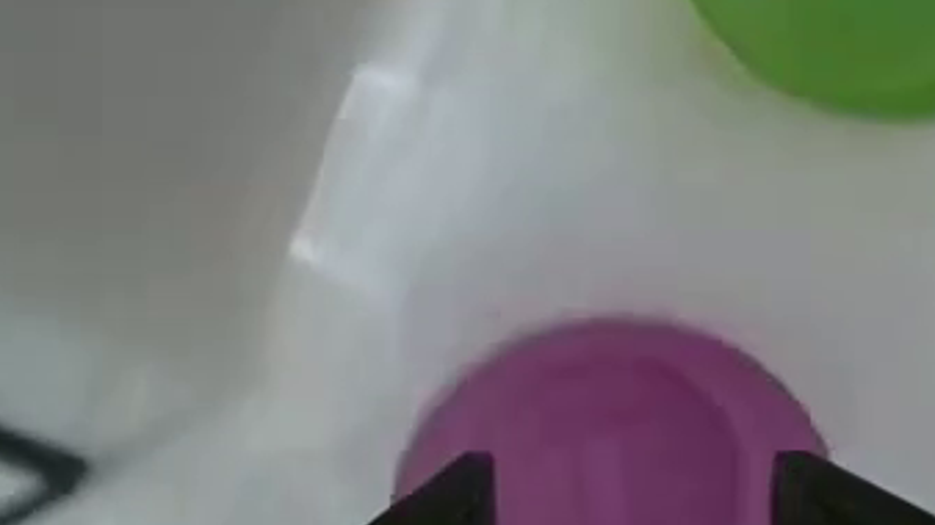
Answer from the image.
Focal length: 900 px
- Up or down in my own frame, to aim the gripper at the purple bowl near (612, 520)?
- down
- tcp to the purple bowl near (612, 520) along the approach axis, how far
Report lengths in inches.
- 5.5 inches
